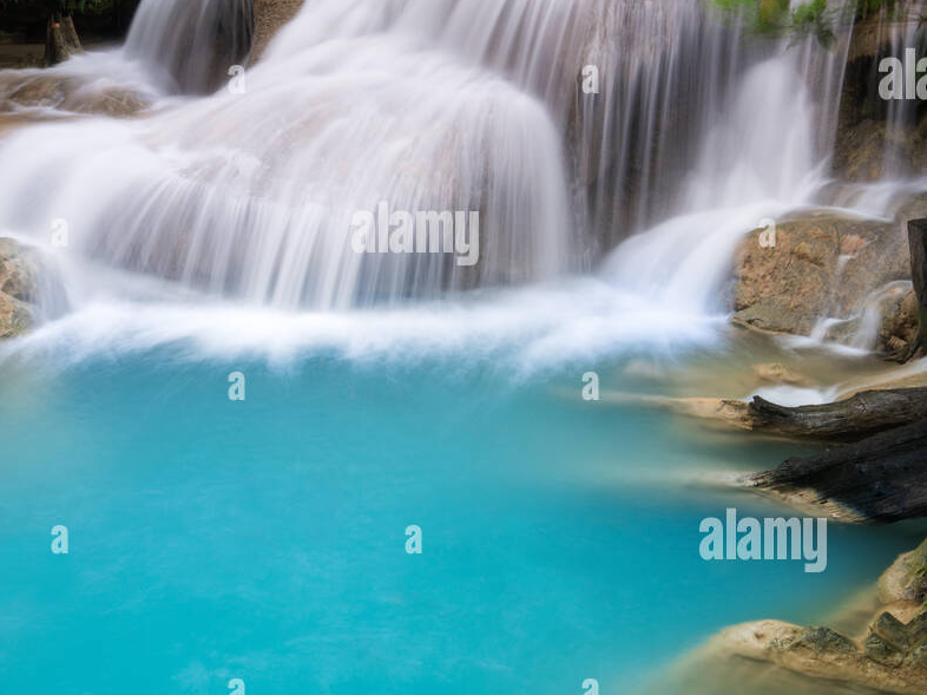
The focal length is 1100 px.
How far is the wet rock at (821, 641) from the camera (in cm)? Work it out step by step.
Edge pixels: (798, 636), (858, 651)
True size: about 19.1 cm
Size in pixels = sqrt((858 - 798)^2 + (651 - 636)^2) = 62 px
Depth = focal length * true size / size in pixels = 1100 * 19.1 / 62 = 338.9 cm
